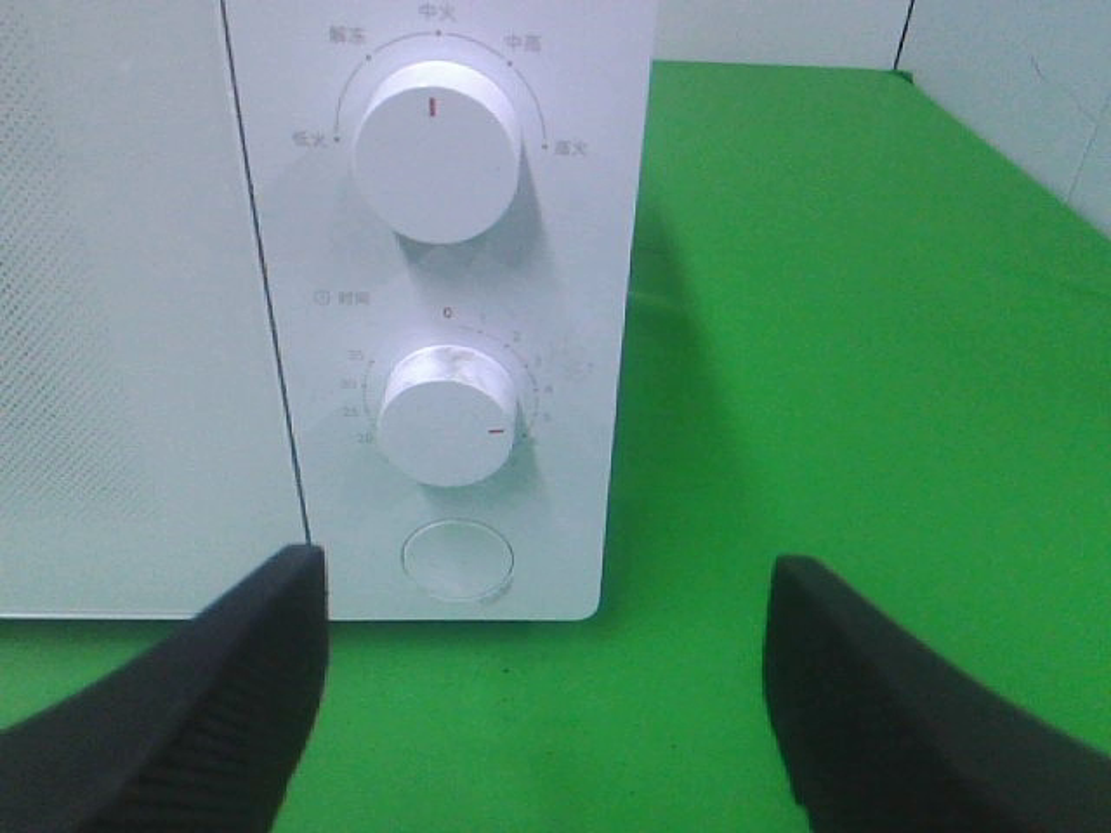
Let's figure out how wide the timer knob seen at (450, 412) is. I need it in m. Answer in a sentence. The timer knob seen at (450, 412) has a width of 0.036 metres.
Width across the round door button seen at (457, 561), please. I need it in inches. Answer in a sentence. The round door button seen at (457, 561) is approximately 1.4 inches in width.
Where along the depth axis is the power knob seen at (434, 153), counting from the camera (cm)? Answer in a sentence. Along the camera's viewing axis, the power knob seen at (434, 153) is 18.8 centimetres out.
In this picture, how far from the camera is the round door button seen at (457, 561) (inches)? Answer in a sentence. Looking through the camera, the round door button seen at (457, 561) is about 10.8 inches away.
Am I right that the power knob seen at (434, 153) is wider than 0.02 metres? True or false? true
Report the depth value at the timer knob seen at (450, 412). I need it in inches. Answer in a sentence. From where the picture was taken, the timer knob seen at (450, 412) is about 8.9 inches away.
